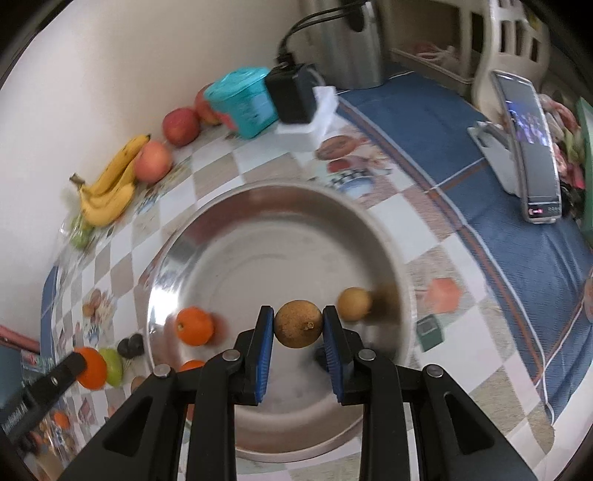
The distance from the camera to the spot at pixel (298,428) comes out to 0.134 m.
From the spot at pixel (209,203) to the spot at pixel (358,419) it is 0.219 m.
The photo places the spot at pixel (209,203) at a depth of 0.209 m.
From the camera's viewpoint, the closer of the spot at pixel (165,149) and the spot at pixel (376,205) is the spot at pixel (376,205).
The spot at pixel (411,217) lies at roughly 0.181 m from the camera.
The camera is separated from the spot at pixel (358,419) by 0.110 m.
In the real scene, the spot at pixel (376,205) and the spot at pixel (298,428) are separated by 0.198 m, point to point.
By my estimate, the spot at pixel (277,322) is 0.113 m from the camera.
